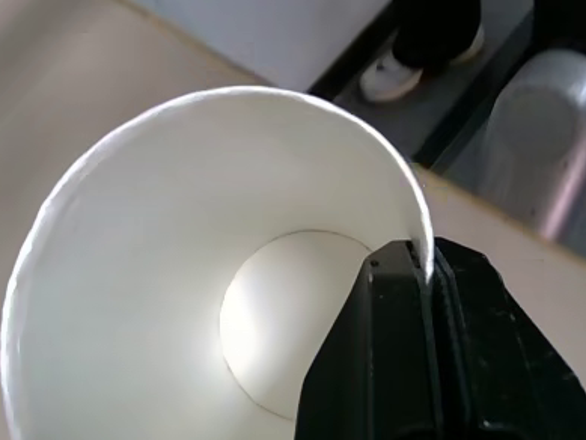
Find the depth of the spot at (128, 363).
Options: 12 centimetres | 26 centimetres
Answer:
12 centimetres
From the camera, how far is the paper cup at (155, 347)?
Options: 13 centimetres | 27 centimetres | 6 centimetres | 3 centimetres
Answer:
13 centimetres
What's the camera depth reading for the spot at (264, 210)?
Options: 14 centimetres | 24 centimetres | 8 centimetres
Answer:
14 centimetres
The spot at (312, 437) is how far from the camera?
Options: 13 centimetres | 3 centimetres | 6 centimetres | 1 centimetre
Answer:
6 centimetres
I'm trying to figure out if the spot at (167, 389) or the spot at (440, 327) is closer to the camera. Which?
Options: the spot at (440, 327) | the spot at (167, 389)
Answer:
the spot at (440, 327)
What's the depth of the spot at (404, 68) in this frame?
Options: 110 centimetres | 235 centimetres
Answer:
110 centimetres
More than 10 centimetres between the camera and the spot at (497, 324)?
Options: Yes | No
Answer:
No
